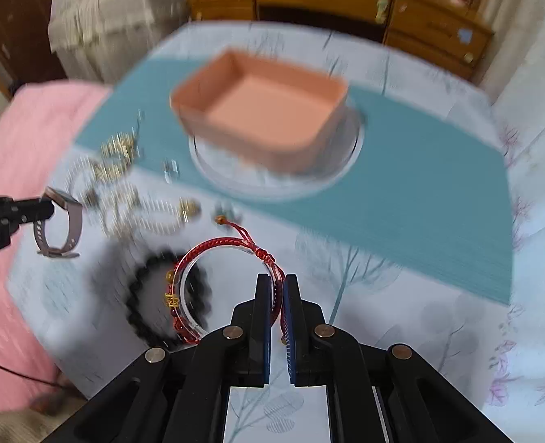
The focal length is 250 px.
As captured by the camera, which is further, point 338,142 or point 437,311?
point 338,142

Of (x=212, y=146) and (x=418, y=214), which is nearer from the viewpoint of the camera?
(x=418, y=214)

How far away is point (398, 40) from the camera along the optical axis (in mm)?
591

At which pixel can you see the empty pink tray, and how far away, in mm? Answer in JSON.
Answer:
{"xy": [264, 110], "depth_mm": 268}

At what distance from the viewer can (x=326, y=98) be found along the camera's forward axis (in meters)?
0.245

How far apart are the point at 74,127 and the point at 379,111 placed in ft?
2.440

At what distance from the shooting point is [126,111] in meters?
0.299

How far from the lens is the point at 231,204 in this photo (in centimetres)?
22.5

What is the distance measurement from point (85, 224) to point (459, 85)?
0.597 meters

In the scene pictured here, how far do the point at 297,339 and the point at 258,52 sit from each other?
0.398 meters

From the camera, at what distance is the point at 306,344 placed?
7.7 centimetres

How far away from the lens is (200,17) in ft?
2.523

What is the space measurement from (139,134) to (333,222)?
25.9 cm

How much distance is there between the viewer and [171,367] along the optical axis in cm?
6.4

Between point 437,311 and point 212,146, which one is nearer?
point 437,311

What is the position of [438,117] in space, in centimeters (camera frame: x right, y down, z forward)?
(22.2, -13.9, 25.8)

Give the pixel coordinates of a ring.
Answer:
(171, 169)

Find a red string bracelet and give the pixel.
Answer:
(219,252)

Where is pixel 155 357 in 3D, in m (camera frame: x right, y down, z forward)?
(-0.037, 0.043, 0.064)

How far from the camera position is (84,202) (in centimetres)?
24.2
